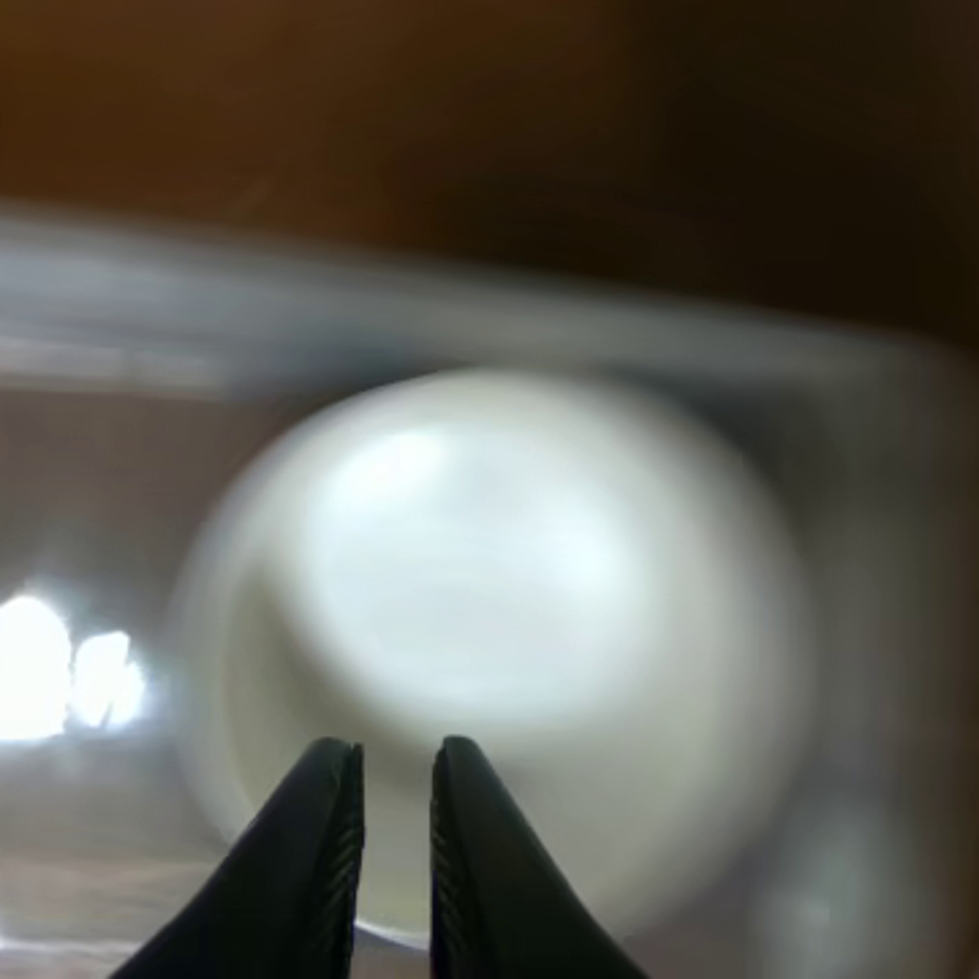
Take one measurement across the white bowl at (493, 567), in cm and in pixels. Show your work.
Physical span: about 17.8 cm
Edges: (188, 670), (804, 637)
Span in the image = sqrt((804 - 188)^2 + (670 - 637)^2) = 617 px
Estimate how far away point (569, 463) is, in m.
0.20
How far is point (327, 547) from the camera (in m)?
0.22
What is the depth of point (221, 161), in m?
0.23
